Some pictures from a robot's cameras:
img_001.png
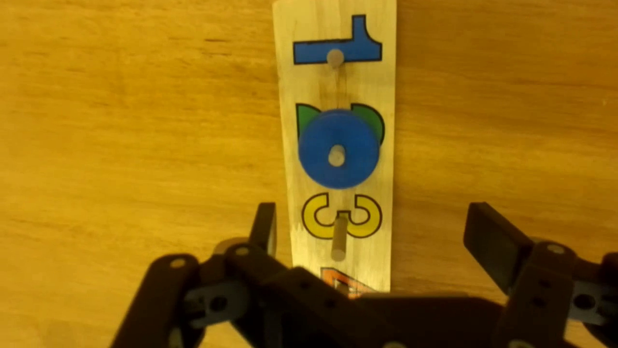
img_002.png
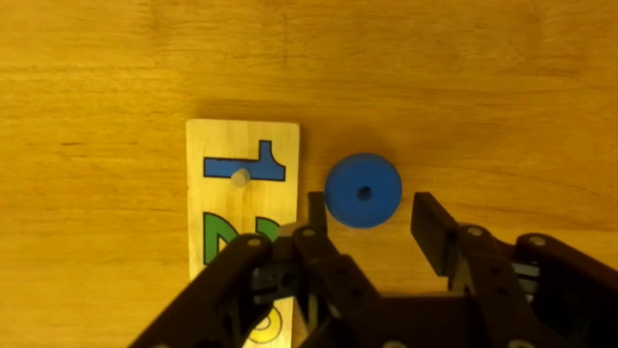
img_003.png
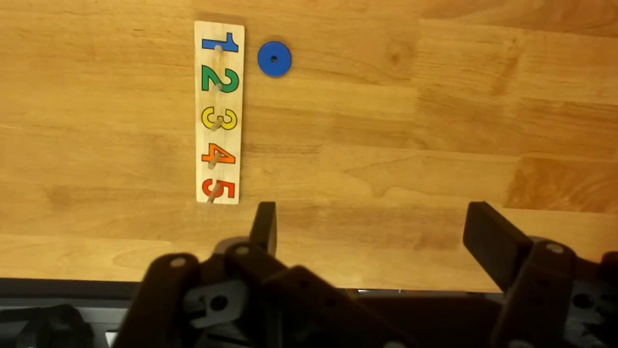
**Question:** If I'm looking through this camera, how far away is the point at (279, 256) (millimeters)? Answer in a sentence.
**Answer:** The range from the camera to the point at (279, 256) is 513mm.

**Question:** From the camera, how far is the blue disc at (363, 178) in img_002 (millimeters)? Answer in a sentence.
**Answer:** The depth of the blue disc at (363, 178) in img_002 is 167mm.

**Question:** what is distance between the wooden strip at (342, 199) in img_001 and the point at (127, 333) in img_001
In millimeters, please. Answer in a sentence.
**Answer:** The wooden strip at (342, 199) in img_001 and the point at (127, 333) in img_001 sit about 127mm from each other.

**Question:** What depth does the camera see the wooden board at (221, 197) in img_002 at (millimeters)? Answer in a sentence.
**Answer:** The z-distance from the camera to the wooden board at (221, 197) in img_002 is 177mm.

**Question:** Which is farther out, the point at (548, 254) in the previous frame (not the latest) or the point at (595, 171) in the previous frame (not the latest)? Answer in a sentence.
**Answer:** Of the point at (548, 254) in the previous frame (not the latest) and the point at (595, 171) in the previous frame (not the latest), the more distant from the viewpoint is the point at (595, 171) in the previous frame (not the latest).

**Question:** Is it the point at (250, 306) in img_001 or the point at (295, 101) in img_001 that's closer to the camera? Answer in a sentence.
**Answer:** Looking at the point at (250, 306) in img_001 and the point at (295, 101) in img_001, the camera sits closer to the point at (250, 306) in img_001.

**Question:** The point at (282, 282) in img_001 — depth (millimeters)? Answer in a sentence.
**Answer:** Measured from the camera, the point at (282, 282) in img_001 is 91mm away.

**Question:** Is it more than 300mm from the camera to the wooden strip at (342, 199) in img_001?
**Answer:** Nope

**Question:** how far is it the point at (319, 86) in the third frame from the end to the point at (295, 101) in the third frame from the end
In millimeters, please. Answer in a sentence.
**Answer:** In the real scene, the point at (319, 86) in the third frame from the end and the point at (295, 101) in the third frame from the end are separated by 14mm, point to point.

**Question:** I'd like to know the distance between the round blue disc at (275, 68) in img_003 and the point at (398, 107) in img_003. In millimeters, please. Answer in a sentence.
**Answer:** Measured point to point, the round blue disc at (275, 68) in img_003 and the point at (398, 107) in img_003 are 158mm apart.

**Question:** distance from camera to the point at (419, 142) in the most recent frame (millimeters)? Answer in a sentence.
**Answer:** The z-distance from the camera to the point at (419, 142) in the most recent frame is 456mm.

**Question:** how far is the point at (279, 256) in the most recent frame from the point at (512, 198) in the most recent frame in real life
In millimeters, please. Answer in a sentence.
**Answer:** The segment joining the point at (512, 198) in the most recent frame and the point at (279, 256) in the most recent frame has a length of 336mm.

